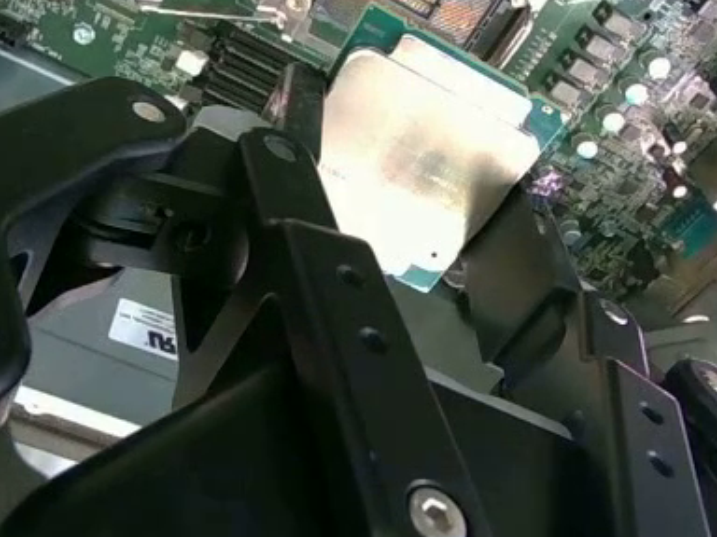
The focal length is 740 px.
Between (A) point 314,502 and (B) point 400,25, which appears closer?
(A) point 314,502

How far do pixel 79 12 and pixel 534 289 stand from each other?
211mm

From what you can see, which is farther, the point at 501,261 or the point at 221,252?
the point at 501,261

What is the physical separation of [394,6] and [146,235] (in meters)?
0.18

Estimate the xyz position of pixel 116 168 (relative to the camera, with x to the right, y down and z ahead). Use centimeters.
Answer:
(-3.1, -1.3, 9.3)

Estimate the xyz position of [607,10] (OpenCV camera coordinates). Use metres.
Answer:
(0.089, -0.092, 0.256)

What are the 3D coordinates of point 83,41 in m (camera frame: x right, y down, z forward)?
(-0.103, -0.085, 0.267)

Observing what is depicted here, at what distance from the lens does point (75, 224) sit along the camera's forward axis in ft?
0.32

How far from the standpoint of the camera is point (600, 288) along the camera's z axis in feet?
1.13

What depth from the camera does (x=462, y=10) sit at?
0.845 ft

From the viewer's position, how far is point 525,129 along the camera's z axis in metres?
0.14

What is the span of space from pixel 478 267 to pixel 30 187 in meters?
0.10

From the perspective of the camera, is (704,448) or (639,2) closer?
(704,448)

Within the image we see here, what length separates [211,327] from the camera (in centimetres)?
10.8

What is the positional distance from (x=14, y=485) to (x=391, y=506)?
32 mm

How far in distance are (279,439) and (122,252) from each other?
43 millimetres

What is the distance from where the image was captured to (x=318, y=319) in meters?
0.08

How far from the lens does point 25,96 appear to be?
0.845 feet

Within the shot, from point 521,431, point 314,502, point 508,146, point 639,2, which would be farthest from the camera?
point 639,2

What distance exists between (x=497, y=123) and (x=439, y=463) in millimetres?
87

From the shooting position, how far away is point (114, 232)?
0.10 metres

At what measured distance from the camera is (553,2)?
0.846ft

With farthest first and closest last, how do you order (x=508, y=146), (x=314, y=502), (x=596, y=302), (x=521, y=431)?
1. (x=508, y=146)
2. (x=596, y=302)
3. (x=521, y=431)
4. (x=314, y=502)
